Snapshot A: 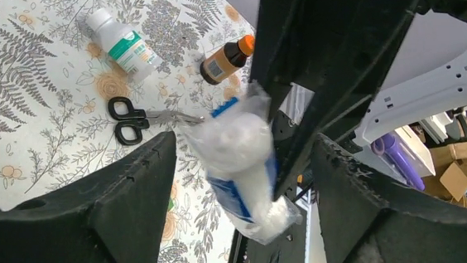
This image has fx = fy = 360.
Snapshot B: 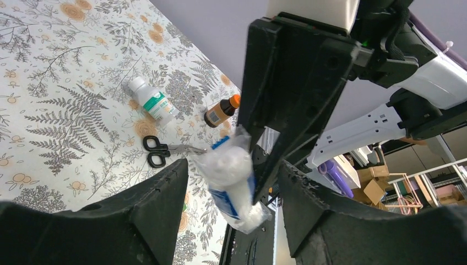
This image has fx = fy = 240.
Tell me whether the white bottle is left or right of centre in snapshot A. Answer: Left.
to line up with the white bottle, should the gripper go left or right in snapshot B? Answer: Left.
